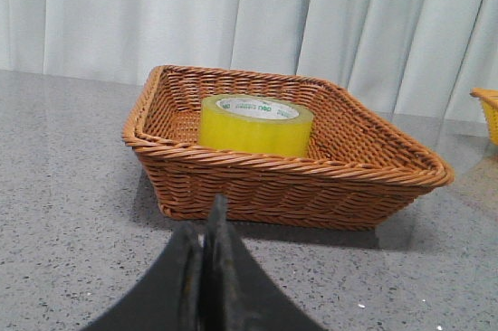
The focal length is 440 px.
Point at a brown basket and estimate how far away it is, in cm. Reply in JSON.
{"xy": [364, 170], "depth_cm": 30.0}
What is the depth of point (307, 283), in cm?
28.3
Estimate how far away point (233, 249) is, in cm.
10.0
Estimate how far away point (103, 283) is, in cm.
26.0
